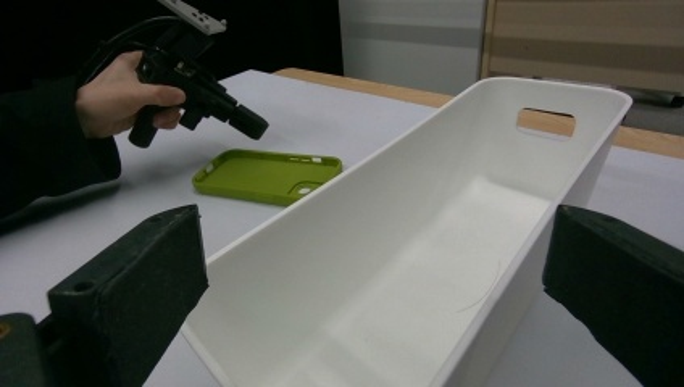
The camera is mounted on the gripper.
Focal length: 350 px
(1) Estimate the extra distance from the camera to the spot at pixel (650,41) compared with the spot at pixel (452,260). No need to be exact.
Solution: 821 millimeters
(2) Estimate the extra distance from the camera to the spot at pixel (368,94) compared with the spot at pixel (346,334). No need to be exact.
Solution: 336 millimeters
(3) Estimate the extra distance from the camera to the spot at pixel (652,107) compared with the spot at pixel (144,136). No need to be exact.
Solution: 1276 millimeters
(4) how far between the case seen at (265,174) and the spot at pixel (252,133)
No need to be exact.
Solution: 61 millimeters
(5) Depth reading at the case seen at (265,174)? No need to be exact.
Solution: 375 millimeters
(6) Is the spot at pixel (252,133) more distant from the camera than 170 millimeters? Return a boolean.
Solution: true
